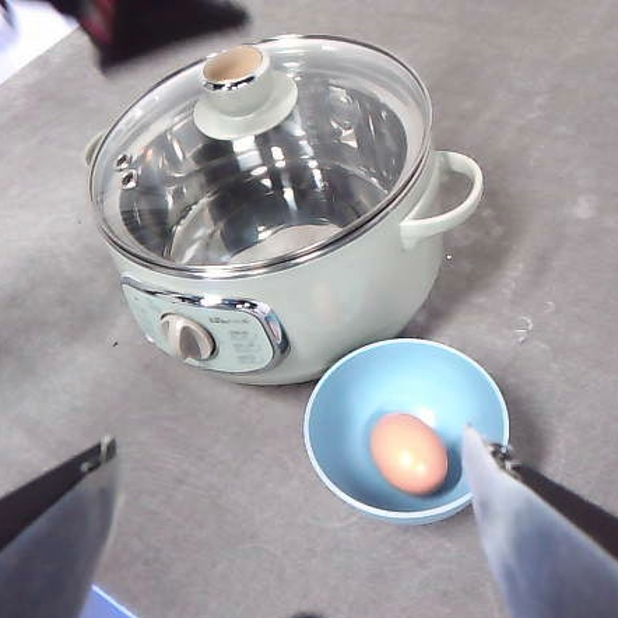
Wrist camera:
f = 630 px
Straight-line distance, the egg at x=408, y=453 to the steamer at x=329, y=299: 10 centimetres.
The span of the steamer from edge to edge is 23 centimetres.
To grasp the egg, the gripper must open about 5 centimetres.
In camera coordinates, the blue bowl has a depth of 41 centimetres.
